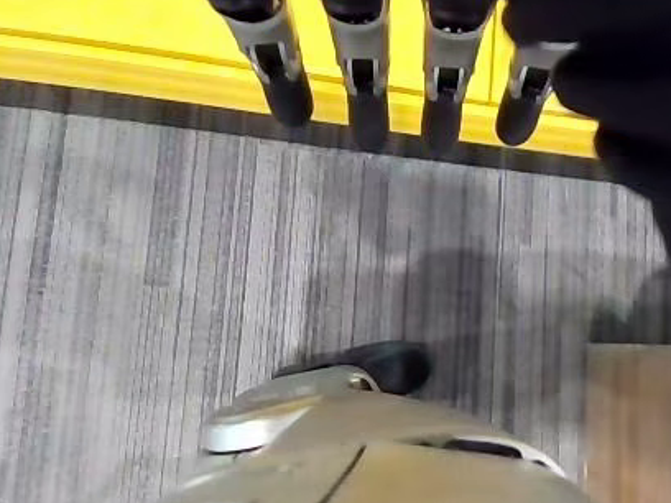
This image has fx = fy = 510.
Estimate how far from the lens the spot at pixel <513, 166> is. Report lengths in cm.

approximately 64.1 centimetres

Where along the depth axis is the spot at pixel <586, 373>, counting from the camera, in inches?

approximately 23.7 inches

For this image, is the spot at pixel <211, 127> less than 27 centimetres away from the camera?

nope

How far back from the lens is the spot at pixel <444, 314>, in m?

approximately 0.620 metres

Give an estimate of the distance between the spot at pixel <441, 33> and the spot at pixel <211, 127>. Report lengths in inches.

approximately 21.8 inches

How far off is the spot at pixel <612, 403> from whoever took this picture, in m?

approximately 0.582 metres

